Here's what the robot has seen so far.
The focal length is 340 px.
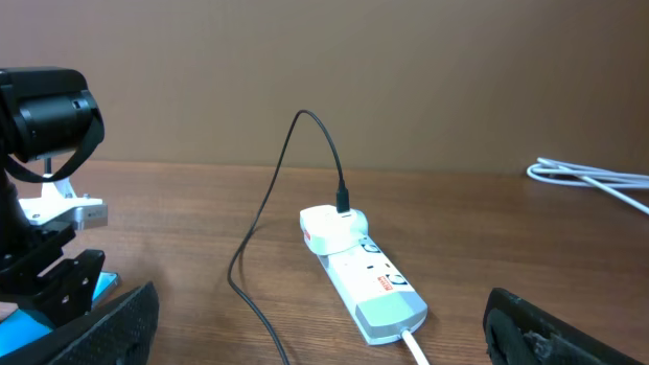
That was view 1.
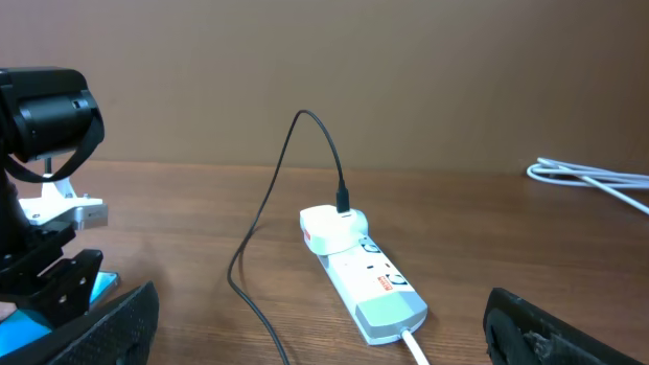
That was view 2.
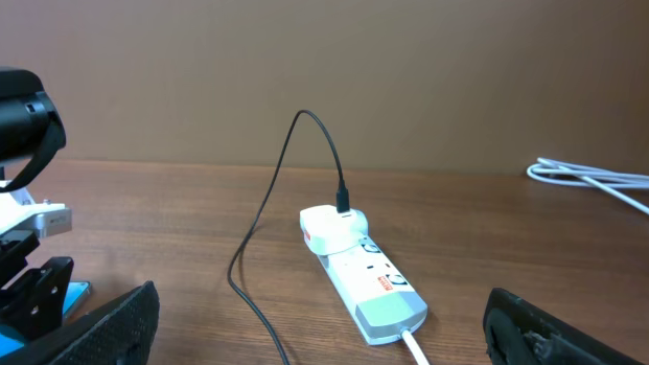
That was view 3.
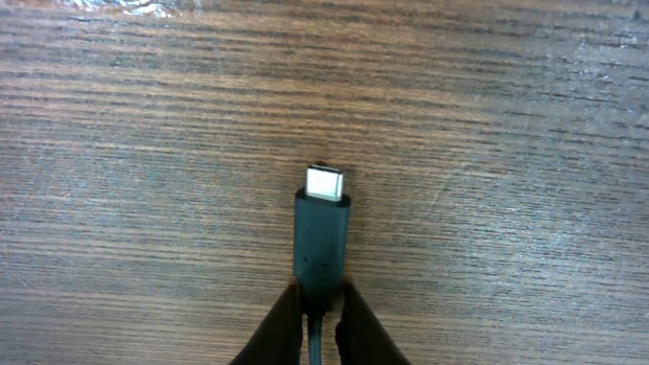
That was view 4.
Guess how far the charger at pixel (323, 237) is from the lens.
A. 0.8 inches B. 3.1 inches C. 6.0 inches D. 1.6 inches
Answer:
B
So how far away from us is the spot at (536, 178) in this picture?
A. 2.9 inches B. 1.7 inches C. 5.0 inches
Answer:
A
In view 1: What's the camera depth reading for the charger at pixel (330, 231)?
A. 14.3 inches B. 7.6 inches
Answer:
A
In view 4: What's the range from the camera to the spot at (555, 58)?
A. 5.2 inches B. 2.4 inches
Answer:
B
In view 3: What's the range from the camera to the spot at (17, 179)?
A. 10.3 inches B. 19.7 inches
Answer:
A
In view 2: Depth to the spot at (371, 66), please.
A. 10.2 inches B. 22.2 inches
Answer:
B
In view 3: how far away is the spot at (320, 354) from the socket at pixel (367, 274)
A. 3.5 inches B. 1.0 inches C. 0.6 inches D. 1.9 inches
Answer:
A
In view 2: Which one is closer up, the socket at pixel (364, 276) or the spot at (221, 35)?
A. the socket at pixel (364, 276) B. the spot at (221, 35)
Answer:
A
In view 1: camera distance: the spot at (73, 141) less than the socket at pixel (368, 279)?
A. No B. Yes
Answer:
B
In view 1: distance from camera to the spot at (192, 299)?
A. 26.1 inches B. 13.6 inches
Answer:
B
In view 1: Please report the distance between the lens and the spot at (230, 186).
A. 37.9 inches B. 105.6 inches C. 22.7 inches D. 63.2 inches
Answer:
C
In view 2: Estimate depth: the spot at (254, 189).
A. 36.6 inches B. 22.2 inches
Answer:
B
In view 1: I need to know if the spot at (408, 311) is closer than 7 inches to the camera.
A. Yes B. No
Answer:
B
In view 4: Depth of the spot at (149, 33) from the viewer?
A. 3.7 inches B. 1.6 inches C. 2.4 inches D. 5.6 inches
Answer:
C
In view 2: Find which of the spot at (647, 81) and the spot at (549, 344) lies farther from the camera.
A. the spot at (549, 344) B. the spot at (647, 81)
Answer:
B
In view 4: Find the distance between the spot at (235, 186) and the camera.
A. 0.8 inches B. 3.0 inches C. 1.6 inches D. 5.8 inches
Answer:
B
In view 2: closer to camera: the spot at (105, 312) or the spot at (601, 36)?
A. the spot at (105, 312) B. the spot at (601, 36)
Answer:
A
